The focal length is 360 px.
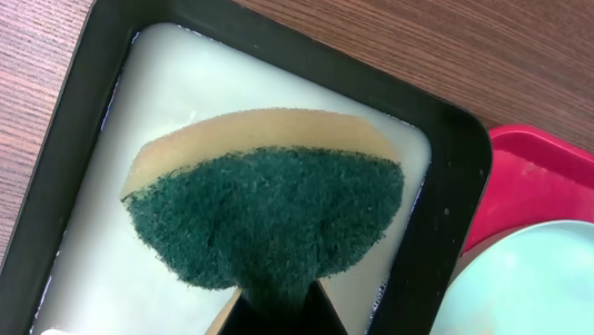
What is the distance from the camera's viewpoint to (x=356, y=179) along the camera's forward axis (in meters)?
0.072

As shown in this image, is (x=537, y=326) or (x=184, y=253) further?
(x=537, y=326)

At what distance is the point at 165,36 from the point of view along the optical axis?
17.0 cm

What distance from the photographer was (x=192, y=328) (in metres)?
0.189

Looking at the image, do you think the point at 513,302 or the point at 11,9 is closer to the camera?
the point at 11,9

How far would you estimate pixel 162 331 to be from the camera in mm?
186

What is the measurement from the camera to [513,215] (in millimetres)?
230

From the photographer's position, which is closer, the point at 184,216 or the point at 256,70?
the point at 184,216

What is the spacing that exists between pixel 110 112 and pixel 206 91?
46 millimetres

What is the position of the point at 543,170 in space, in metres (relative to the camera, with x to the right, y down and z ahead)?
(0.156, 0.002, 0.232)

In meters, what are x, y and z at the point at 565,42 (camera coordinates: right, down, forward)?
(0.170, -0.079, 0.231)

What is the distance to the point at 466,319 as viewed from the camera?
22.9 centimetres

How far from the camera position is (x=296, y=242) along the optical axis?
73 mm

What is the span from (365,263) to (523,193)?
11.3cm

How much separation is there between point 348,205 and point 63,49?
163 mm

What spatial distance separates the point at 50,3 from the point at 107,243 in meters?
0.116

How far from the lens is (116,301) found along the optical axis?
17.9 centimetres

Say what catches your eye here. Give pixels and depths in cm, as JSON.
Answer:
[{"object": "black-rimmed cream tray", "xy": [73, 129], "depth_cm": 14.6}, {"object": "green sponge", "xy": [268, 214], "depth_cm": 7.0}]
